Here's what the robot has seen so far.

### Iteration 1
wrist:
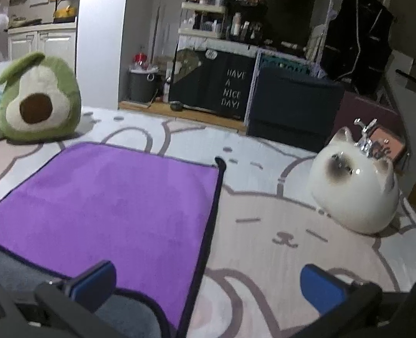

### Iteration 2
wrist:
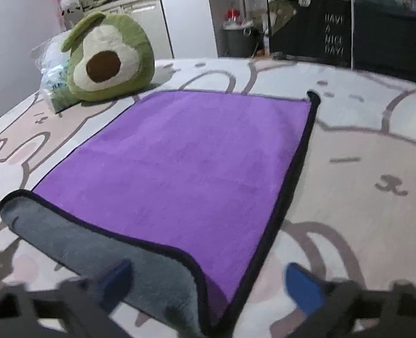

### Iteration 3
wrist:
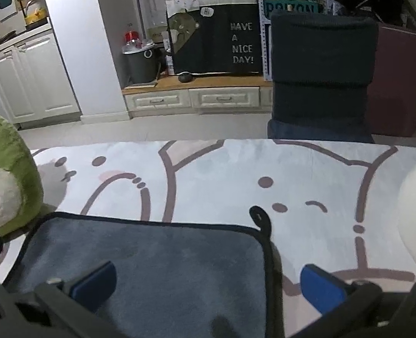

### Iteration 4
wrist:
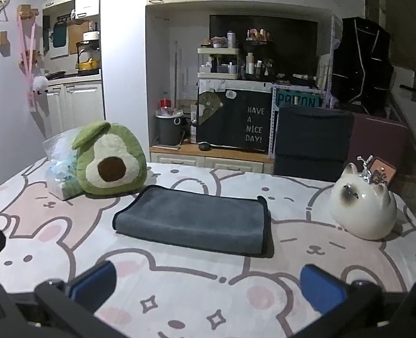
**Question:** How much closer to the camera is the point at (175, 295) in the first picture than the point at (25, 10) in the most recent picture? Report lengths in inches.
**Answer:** 27.1 inches

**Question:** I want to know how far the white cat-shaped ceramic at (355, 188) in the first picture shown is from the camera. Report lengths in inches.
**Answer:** about 14.7 inches

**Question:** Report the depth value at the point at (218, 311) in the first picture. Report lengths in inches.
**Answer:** about 9.9 inches

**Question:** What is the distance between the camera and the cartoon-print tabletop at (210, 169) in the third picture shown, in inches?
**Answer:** about 15.1 inches

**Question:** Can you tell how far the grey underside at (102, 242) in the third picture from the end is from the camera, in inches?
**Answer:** about 8.7 inches

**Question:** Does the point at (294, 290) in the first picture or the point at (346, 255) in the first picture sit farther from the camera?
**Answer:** the point at (346, 255) in the first picture

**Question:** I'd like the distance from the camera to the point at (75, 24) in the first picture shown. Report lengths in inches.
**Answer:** about 77.0 inches

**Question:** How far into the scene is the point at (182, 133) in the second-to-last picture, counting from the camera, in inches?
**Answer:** about 73.7 inches

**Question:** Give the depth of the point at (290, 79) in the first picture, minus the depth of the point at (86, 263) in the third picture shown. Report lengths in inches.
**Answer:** 32.6 inches

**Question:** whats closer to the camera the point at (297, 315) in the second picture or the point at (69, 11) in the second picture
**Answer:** the point at (297, 315) in the second picture

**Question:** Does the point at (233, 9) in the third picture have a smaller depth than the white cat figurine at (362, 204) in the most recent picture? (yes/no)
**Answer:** no

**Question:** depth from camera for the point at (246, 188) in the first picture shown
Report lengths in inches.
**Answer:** about 17.8 inches

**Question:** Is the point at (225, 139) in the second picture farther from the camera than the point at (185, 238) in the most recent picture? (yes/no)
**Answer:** no

